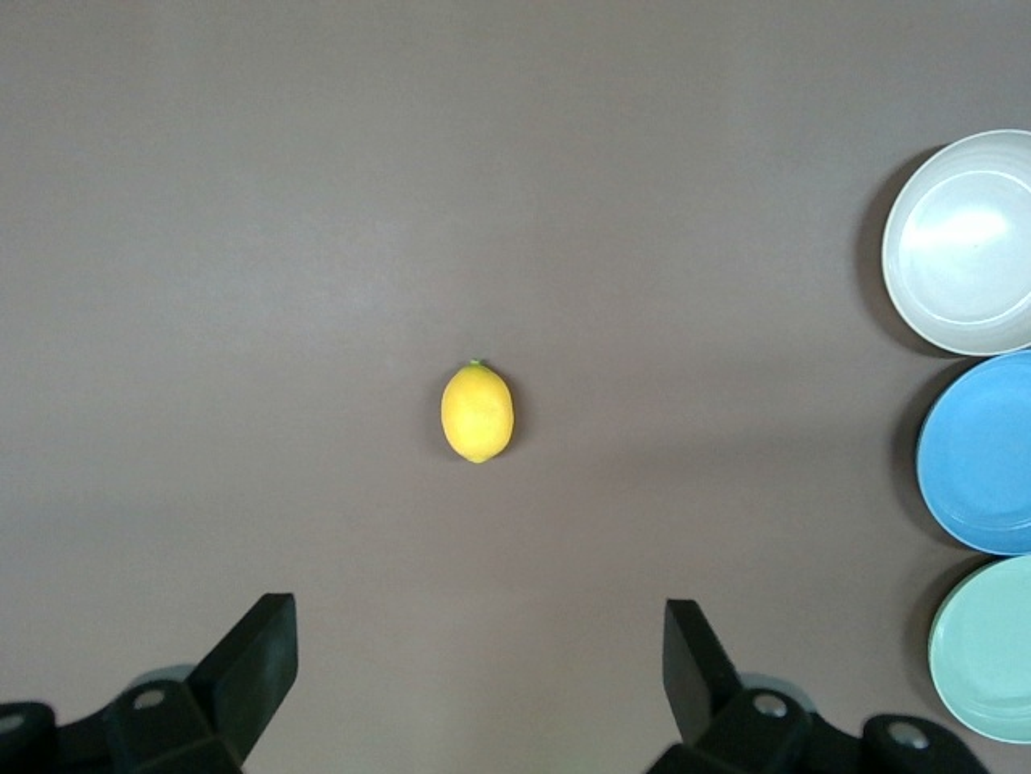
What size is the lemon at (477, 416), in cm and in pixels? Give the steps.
Physical size ≈ 9.0 cm
Endpoints: (477, 362), (477, 461)
Size in the image = 461 - 362 = 99 px
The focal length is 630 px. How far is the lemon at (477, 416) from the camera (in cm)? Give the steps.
Distance = focal length · physical size / size in the image = 630 · 9.0 / 99 = 57.3 cm
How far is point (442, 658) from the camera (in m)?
0.638
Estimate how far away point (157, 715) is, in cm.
10.0
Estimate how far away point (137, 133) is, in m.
0.573
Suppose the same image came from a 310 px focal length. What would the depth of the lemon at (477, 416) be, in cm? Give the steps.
Distance = focal length · physical size / size in the image = 310 · 9.0 / 99 = 28.2 cm
